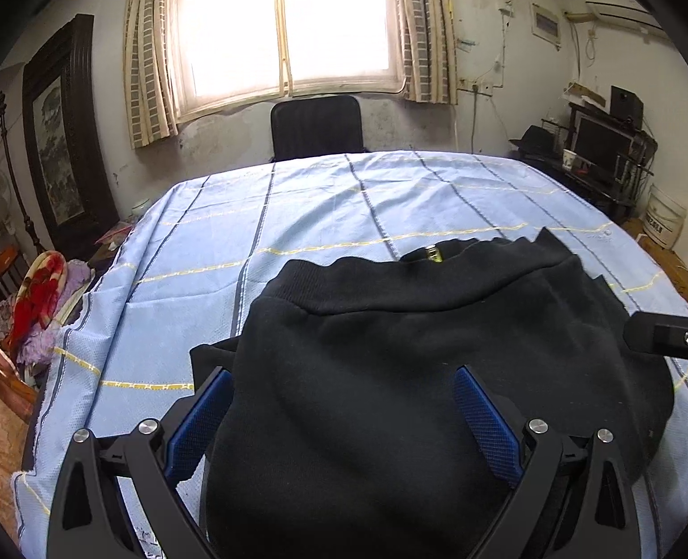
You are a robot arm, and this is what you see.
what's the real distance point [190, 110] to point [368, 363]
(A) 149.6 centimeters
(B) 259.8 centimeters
A

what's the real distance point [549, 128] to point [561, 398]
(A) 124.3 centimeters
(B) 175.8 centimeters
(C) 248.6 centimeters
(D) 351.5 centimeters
B

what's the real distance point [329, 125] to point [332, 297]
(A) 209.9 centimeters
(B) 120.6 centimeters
B

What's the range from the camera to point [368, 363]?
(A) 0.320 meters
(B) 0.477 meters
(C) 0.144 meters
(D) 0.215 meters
C

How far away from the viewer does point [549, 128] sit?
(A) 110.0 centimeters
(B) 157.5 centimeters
A

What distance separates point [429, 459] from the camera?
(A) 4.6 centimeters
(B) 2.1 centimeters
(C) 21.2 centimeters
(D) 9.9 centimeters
D

